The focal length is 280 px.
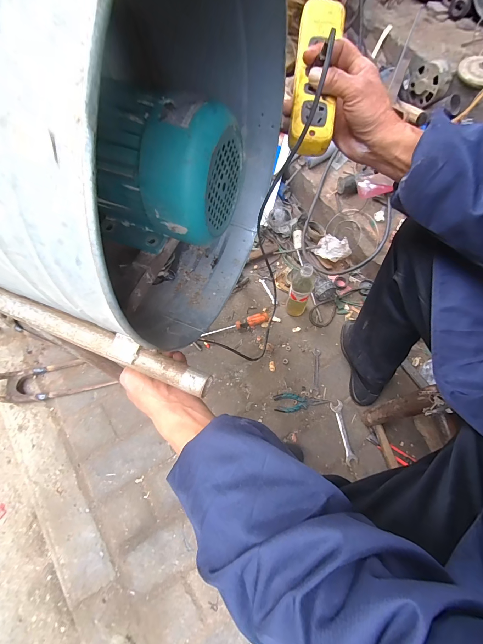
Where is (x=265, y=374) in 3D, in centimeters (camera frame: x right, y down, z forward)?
(7.8, 17.2, 84.5)

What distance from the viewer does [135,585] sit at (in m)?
0.64

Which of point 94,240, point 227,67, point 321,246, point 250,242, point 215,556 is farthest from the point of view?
point 321,246

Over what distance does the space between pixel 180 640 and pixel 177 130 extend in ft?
3.18

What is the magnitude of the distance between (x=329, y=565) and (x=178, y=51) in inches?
23.52

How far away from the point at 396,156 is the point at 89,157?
1.249 feet

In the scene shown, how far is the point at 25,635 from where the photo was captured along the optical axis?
72.9 centimetres

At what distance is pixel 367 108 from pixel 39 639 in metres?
1.41

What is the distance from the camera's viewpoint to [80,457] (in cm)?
77.1

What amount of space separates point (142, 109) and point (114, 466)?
802 millimetres

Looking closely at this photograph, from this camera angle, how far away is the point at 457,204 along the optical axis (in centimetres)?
34.6

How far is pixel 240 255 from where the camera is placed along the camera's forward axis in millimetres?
518

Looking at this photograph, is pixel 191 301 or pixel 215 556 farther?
pixel 191 301

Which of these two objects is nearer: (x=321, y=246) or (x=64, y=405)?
(x=64, y=405)

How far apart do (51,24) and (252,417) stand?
2.582 feet

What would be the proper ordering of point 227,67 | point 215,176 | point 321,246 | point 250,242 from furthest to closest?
point 321,246 > point 250,242 > point 227,67 > point 215,176

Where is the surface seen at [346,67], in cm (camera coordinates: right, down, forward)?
(13.5, -31.6, 37.6)

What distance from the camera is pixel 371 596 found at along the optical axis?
149 millimetres

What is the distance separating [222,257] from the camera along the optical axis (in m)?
0.52

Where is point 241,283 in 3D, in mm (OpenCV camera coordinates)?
(7, -123, 1001)

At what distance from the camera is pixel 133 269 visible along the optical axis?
37.3 cm

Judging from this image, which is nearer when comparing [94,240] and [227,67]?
[94,240]

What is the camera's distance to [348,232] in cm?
93.8
